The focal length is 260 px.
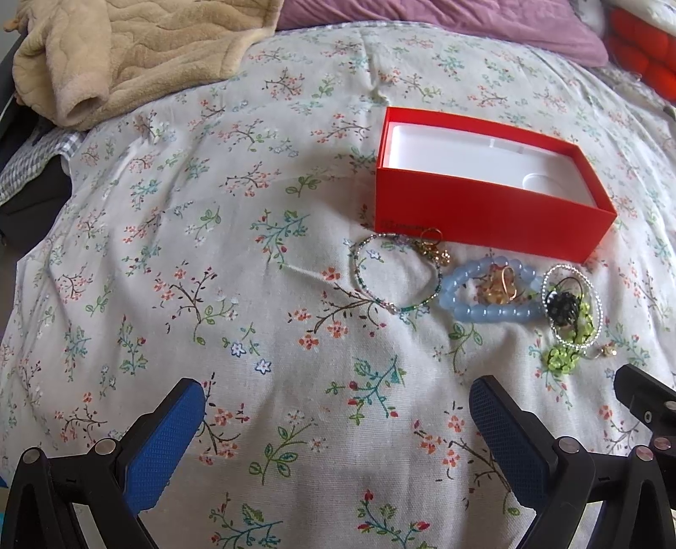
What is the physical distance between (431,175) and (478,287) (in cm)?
8.1

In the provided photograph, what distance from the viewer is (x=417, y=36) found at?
1.198 feet

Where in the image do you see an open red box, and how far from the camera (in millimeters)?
(490, 210), 182 millimeters

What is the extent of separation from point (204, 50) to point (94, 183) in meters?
0.298

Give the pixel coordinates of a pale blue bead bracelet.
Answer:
(490, 312)

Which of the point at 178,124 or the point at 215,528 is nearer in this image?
the point at 215,528

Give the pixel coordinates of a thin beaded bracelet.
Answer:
(390,270)

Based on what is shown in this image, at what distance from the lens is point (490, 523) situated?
0.364 feet

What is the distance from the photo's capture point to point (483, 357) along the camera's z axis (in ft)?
0.552

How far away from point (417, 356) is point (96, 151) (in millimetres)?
630

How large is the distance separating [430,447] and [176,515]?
0.154 meters

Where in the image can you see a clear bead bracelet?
(570,304)

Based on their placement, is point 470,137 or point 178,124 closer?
point 470,137

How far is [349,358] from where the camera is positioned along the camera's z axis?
17.3cm

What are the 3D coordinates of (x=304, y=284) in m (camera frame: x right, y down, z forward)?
(-0.022, 0.000, 0.200)

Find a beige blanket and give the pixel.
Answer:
(126,55)

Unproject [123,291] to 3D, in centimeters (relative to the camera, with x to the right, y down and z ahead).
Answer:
(-18.7, 0.7, 22.0)

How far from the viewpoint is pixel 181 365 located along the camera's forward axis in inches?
6.99

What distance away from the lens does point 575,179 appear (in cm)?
19.4

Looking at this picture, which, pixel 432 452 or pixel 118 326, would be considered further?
pixel 118 326

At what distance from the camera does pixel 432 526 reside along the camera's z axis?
11.8 cm

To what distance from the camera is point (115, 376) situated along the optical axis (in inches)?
7.09
